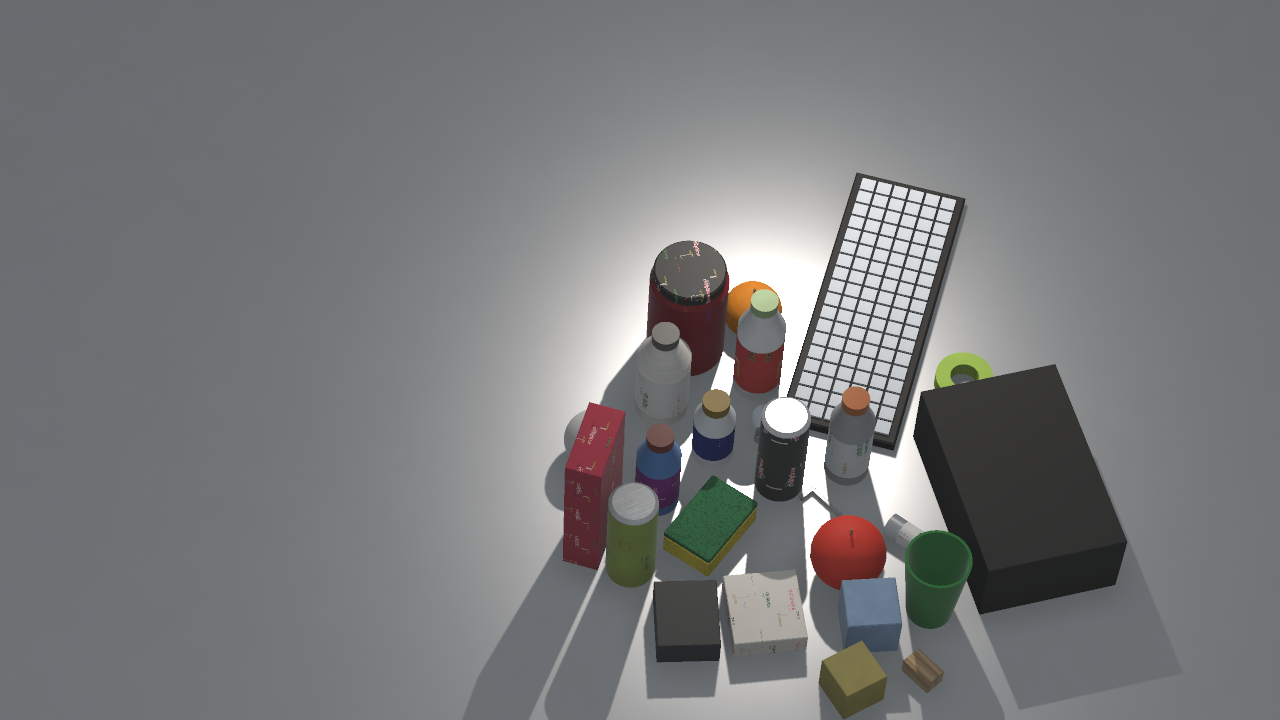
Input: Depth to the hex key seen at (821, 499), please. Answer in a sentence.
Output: The picture puts the hex key seen at (821, 499) at a depth of 12 ft.
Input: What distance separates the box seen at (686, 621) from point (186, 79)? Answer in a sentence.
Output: As the crow flies, the box seen at (686, 621) to point (186, 79) is 3 ft.
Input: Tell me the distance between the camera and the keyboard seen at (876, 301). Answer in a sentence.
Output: Relative to the camera, the keyboard seen at (876, 301) sits at a depth of 13 ft.
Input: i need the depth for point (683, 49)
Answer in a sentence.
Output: The distance from the camera to point (683, 49) comes out to 13 ft.
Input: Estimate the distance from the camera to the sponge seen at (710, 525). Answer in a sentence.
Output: The camera is separated from the sponge seen at (710, 525) by 12 ft.
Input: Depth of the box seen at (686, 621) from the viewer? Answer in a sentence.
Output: The box seen at (686, 621) is at a depth of 12 ft.
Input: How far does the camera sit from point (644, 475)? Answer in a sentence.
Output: As far as I can tell, point (644, 475) is 12 ft from the camera.
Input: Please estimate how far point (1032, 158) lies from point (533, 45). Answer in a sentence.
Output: The straight-line distance between point (1032, 158) and point (533, 45) is 2 ft.
